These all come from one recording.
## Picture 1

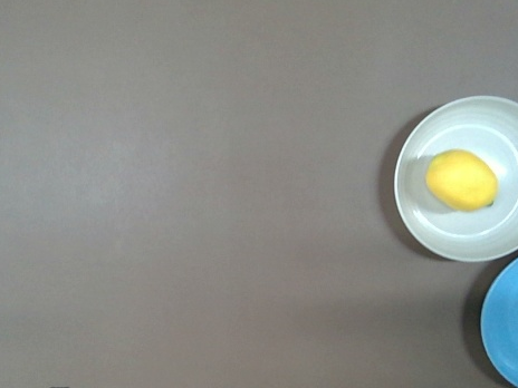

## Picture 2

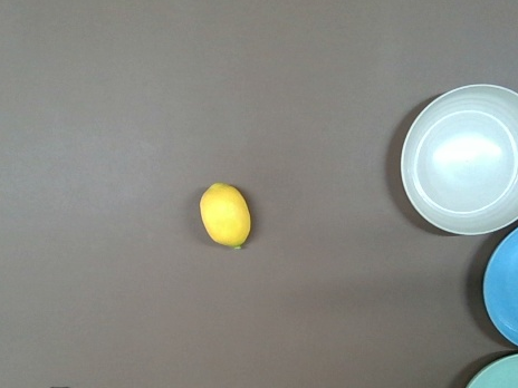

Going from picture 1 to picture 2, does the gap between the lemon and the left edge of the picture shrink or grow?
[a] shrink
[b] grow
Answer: [a] shrink
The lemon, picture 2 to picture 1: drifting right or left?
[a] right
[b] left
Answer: [a] right
